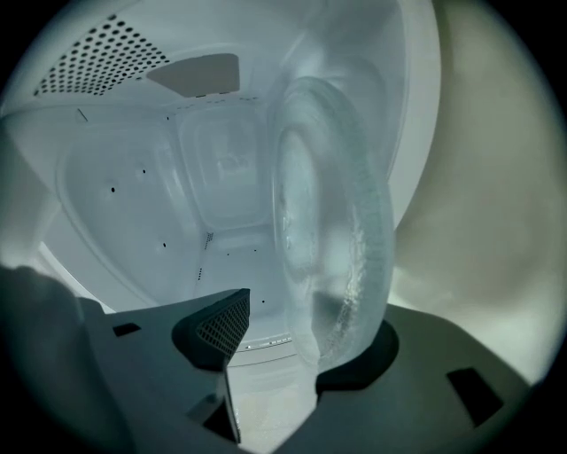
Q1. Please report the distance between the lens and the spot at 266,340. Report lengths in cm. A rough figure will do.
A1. 15 cm

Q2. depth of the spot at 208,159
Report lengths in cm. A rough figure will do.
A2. 24 cm

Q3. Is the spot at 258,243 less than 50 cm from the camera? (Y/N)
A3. Y

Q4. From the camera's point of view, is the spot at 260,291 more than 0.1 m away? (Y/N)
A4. Y

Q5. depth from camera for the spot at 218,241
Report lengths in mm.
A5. 313 mm

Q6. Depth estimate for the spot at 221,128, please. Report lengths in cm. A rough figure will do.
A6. 21 cm

